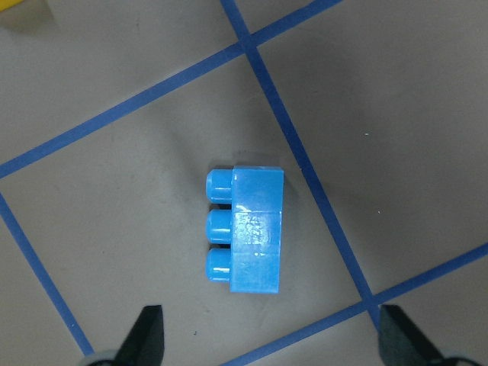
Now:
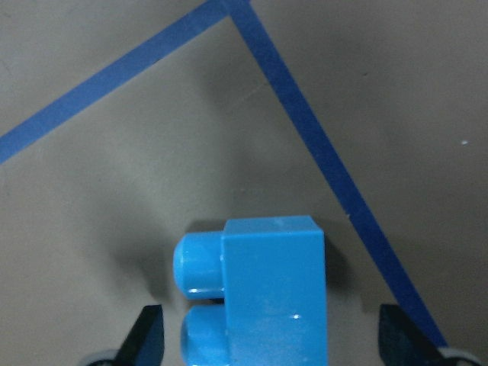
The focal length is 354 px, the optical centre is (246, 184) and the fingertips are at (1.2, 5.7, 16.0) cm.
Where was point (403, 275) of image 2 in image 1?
[328, 203]
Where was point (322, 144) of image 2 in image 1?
[290, 128]
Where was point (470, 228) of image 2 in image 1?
[365, 181]
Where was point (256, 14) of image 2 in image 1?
[259, 54]
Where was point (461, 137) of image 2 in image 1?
[365, 131]
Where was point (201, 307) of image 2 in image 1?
[218, 209]
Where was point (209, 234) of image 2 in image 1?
[226, 170]
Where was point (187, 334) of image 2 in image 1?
[210, 220]
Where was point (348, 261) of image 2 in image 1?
[298, 194]
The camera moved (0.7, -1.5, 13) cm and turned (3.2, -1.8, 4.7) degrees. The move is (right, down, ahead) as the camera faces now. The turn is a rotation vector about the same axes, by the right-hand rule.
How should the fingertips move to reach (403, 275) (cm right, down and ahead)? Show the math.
Same point in image 1: (328, 203)
Lens distortion: small
Without the rotation = (328, 203) rotated by (-3.2, 1.8, -4.7) degrees = (342, 216)
Disparity in x = 342 − 403 = -61 px
Pixels from centre = 342 − 246 = 96 px
Depth = (focal length × move right − pixels from centre × move ahead) / disparity = (354 × 0.7 − 96 × 13) / (-61) = (247.8 − 1248) / (-61) = -1000.2 / (-61) = 16.4 cm
Right of the camera = (x − centre x) × depth / focal length = (403 − 246) × 16.4 / 354 = 7.3 cm
Down from the camera = (y − centre y) × depth / focal length = (275 − 184) × 16.4 / 354 = 4.2 cm
Offset = (right, down, depth) − fingertips = (7.3, 4.2, 16.4) − (1.2, 5.7, 16.0) = (6.1, -1.5, 0.4) cm
Between the fingers? no
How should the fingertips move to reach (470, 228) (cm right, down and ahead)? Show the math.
Same point in image 1: (365, 181)
Lens distortion: small
Without the rotation = (365, 181) rotated by (-3.2, 1.8, -4.7) degrees = (378, 191)
Disparity in x = 378 − 470 = -92 px
Pixels from centre = 378 − 246 = 132 px
Depth = (focal length × move right − pixels from centre × move ahead) / disparity = (354 × 0.7 − 132 × 13) / (-92) = (247.8 − 1716) / (-92) = -1468.2 / (-92) = 16.0 cm
Right of the camera = (x − centre x) × depth / focal length = (470 − 246) × 16.0 / 354 = 10.1 cm
Down from the camera = (y − centre y) × depth / focal length = (228 − 184) × 16.0 / 354 = 2.0 cm
Offset = (right, down, depth) − fingertips = (10.1, 2.0, 16.0) − (1.2, 5.7, 16.0) = (8.9, -3.7, 0.0) cm
Between the fingers? no
